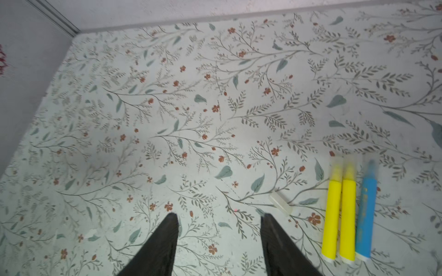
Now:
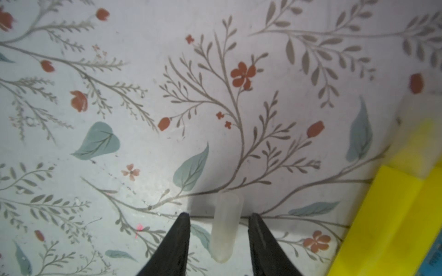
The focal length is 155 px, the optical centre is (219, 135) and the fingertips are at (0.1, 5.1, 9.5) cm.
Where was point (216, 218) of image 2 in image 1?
[268, 205]
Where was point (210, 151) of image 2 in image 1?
[265, 176]
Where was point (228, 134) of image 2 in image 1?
[271, 170]
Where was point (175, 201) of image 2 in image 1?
[251, 197]
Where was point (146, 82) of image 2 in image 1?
[243, 153]
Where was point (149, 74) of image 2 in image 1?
[245, 150]
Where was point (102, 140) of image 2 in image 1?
[226, 172]
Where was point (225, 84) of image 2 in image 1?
[269, 154]
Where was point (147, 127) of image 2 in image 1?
[243, 167]
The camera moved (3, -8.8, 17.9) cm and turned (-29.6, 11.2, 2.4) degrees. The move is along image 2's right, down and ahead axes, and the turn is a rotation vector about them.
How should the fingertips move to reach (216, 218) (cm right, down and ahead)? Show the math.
Same point in image 1: (268, 205)
Lens distortion: small
Without the rotation = (268, 205) rotated by (29.6, -11.2, -2.4) degrees = (234, 118)
Disparity in y = 118 − 218 = -100 px
Pixels from centre = 118 − 135 = -17 px
Depth = (focal length × move down − pixels from centre × move ahead) ÷ disparity = (155 × (-8.8) − (-17) × 17.9) ÷ (-100) = (-1364 − (-304.3)) ÷ (-100) = -1059.7 ÷ (-100) = 10.6 cm
Right of the camera ≈ -0.2 cm
Down from the camera ≈ 5.3 cm
Offset = (right, down, depth) − fingertips = (-0.2, 5.3, 10.6) − (0.1, 5.1, 9.5) = (-0.3, 0.2, 1.1) cm
If I closed now, would that point be between the fingertips? maybe
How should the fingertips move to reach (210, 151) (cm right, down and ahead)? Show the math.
Same point in image 1: (265, 176)
Lens distortion: small, but non-square pixels can throw off triangulation
Depth ≈ 9.3 cm
Right of the camera = (x − centre x) × depth ÷ focal length = (210 − 219) × 9.3 ÷ 155 = -0.5 cm
Down from the camera = (y − centre y) × depth ÷ focal length = (151 − 135) × 9.3 ÷ 155 = 1.0 cm
Offset = (right, down, depth) − fingertips = (-0.5, 1.0, 9.3) − (0.1, 5.1, 9.5) = (-0.6, -4.1, -0.2) cm
If I closed now, would that point be between the fingertips? no
